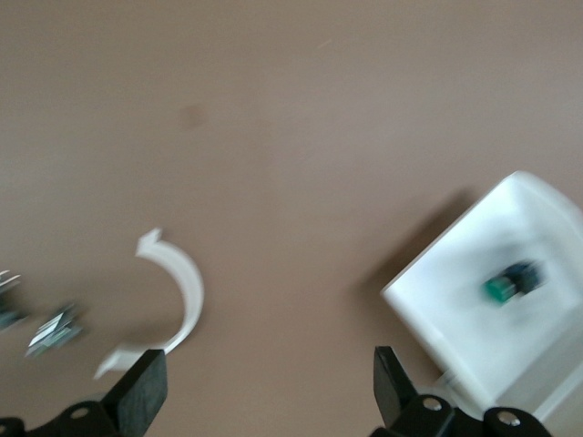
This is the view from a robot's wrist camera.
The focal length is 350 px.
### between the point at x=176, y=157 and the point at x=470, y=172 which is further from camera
point at x=470, y=172

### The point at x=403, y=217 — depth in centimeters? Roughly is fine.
55

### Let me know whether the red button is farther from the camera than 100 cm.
no red button visible

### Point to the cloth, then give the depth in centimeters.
no cloth visible

